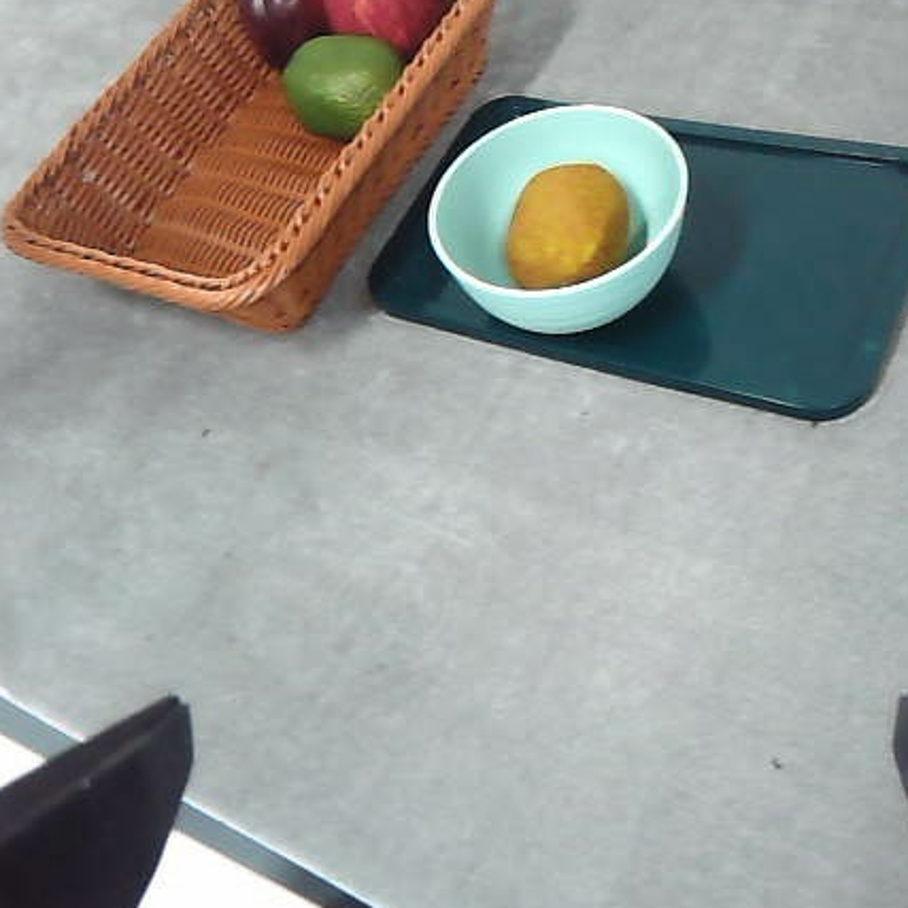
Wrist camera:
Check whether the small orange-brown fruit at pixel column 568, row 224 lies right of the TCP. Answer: Yes.
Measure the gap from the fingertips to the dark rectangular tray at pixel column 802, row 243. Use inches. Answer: 15.5
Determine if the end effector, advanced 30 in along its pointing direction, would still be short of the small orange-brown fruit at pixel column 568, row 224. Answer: No.
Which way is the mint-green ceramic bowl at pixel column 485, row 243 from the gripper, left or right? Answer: left
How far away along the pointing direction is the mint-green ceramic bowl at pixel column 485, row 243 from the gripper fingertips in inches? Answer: 15.2
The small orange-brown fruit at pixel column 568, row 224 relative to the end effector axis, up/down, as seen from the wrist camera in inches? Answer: up: 1.1
